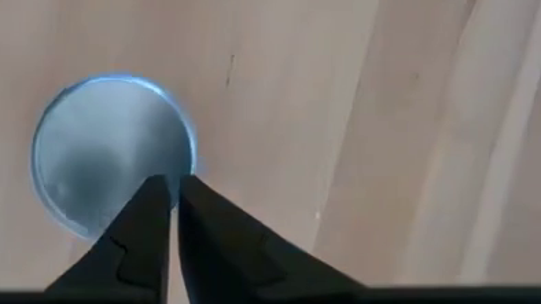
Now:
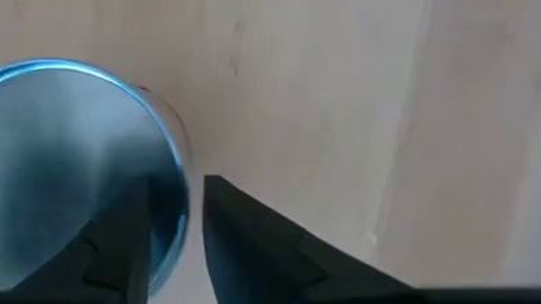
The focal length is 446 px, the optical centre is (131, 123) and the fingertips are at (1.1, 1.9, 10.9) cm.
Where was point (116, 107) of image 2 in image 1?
[158, 111]
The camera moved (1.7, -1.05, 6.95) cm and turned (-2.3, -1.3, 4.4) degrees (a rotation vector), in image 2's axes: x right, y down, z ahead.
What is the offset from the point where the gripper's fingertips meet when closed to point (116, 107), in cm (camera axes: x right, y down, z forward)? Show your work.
Match in image 1: (158, 111)
Lens distortion: small
Without the rotation = (158, 111) rotated by (2.3, 1.3, -4.4) degrees = (167, 91)
Shift in x = 167 − 116 = 51 px
Pixels from centre = 167 − 131 = 36 px
Depth = (focal length × move right − pixels from centre × move ahead) ÷ shift = (446 × 1.7 − 36 × 6.95) ÷ 51 = (758.2 − 250.2) ÷ 51 = 508 ÷ 51 = 10.0 cm
Right of the camera = (x − centre x) × depth ÷ focal length = (116 − 131) × 10.0 ÷ 446 = -0.3 cm
Down from the camera = (y − centre y) × depth ÷ focal length = (107 − 123) × 10.0 ÷ 446 = -0.4 cm
From the fingertips = (right, down, depth) − fingertips = (-0.3, -0.4, 10.0) − (1.1, 1.9, 10.9) = (-1.4, -2.3, -0.9) cm
Between the fingers? no
